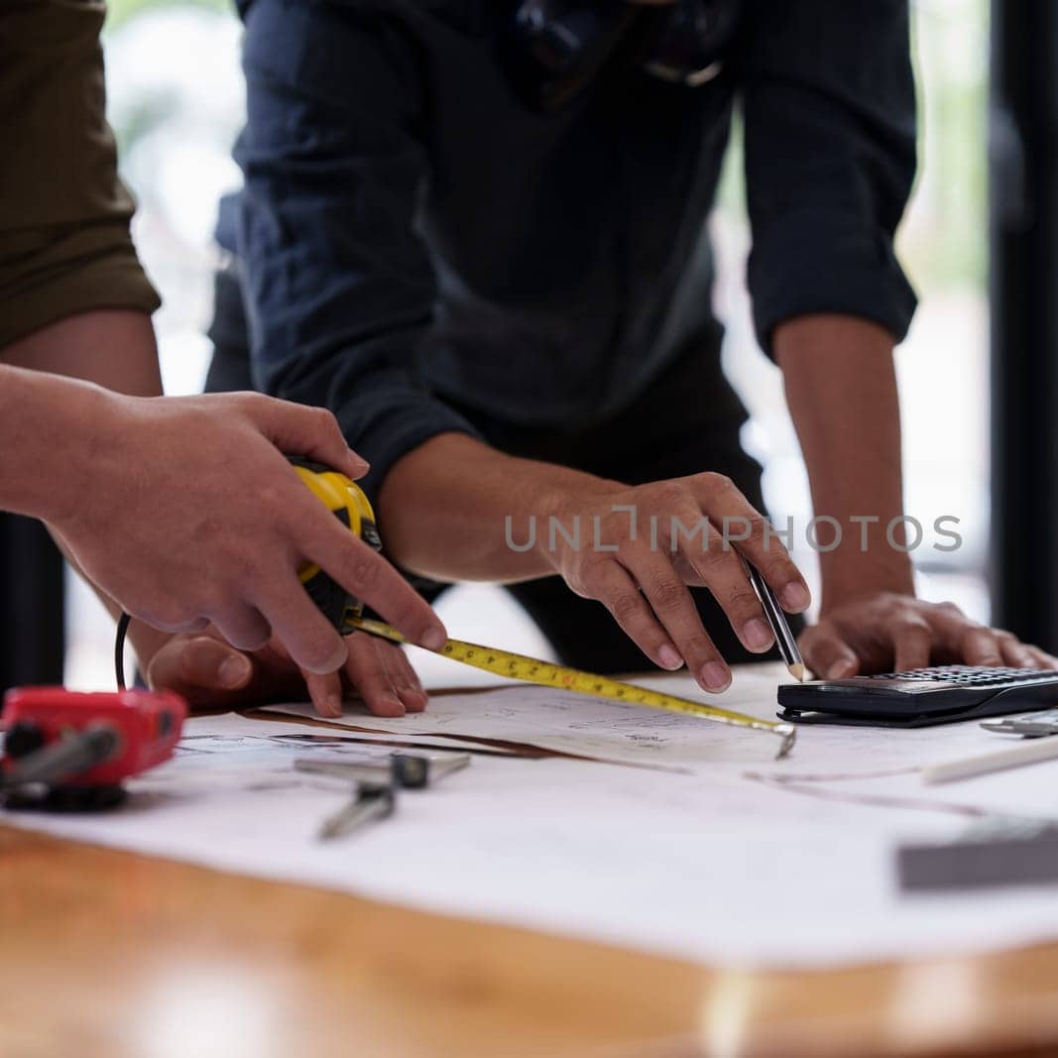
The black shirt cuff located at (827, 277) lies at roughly 1.65 metres from the camera.
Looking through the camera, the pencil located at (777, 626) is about 1.26 metres away.
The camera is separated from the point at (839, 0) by 1.71 metres.
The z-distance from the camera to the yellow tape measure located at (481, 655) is 1.23 metres.
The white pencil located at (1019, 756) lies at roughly 1.09 metres from the camera.
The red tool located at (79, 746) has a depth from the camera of 0.99 metres.
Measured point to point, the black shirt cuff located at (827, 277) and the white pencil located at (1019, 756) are 0.64 metres apart.
